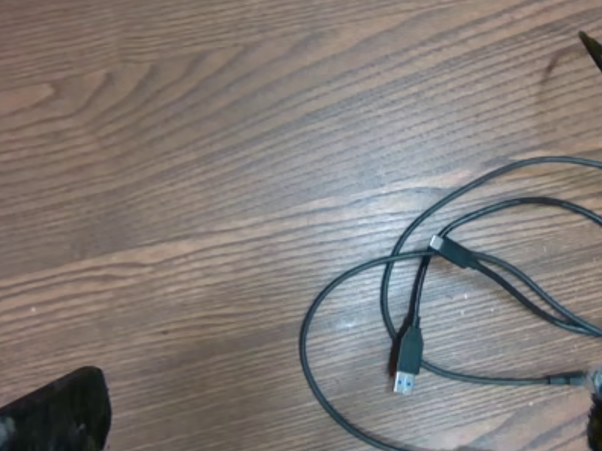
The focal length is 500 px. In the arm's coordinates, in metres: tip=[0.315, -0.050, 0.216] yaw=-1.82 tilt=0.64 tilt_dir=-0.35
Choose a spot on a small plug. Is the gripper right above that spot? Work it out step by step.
Small plug: pixel (411, 342)
Spot straight below the gripper: (327, 339)
Offset right in the image ≈ 0.052 m
Offset up in the image ≈ -0.001 m
Image right, in the arm's axes = (cos(yaw), sin(yaw)) = (cos(-1.82), sin(-1.82)) = (-0.247, -0.969)
Image up, in the arm's axes = (-sin(yaw), cos(yaw)) = (0.969, -0.247)
Move = offset right × image right + offset up × image up = 0.052 × (-0.247, -0.969) + (-0.001) × (0.969, -0.247) = (-0.014, -0.050) m
Target = tip + move = (0.315, -0.050) + (-0.014, -0.050) = (0.301, -0.100) m
Distance to move = √((-0.014)² + (-0.050)²) = 0.052 m
Lined up (within 0.02 m)? 0.052 ≥ 0.02, so no
